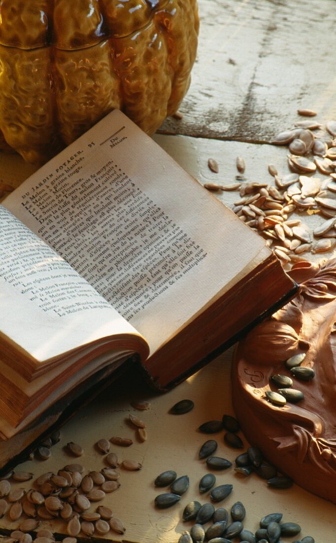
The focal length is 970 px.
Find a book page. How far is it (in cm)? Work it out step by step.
Pixel: (136, 227)
Opposite edges: (49, 162), (222, 288)
Size in pixels = √((222 − 49)² + (288 − 162)²) = 214 px
Actual size ≈ 15.2 cm
Distance = focal length × actual size / size in pixels = 970 × 15.2 / 214 = 68.9 cm
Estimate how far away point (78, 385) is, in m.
0.616
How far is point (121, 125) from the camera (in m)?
0.730
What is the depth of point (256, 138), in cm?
82.4
